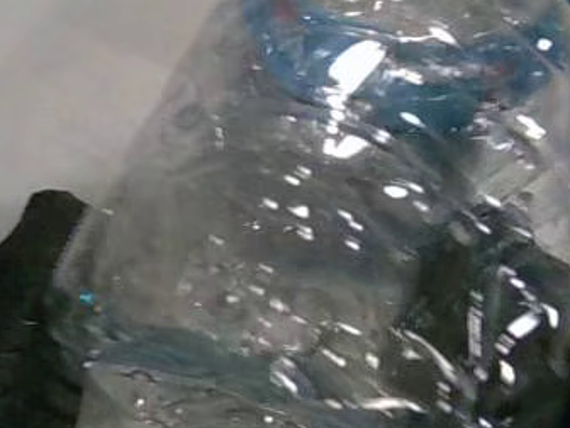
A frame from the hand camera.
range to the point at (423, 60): 8.3 centimetres
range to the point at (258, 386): 6.5 centimetres
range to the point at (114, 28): 14.1 centimetres
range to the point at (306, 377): 6.6 centimetres
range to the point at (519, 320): 6.8 centimetres
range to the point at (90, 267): 7.1 centimetres
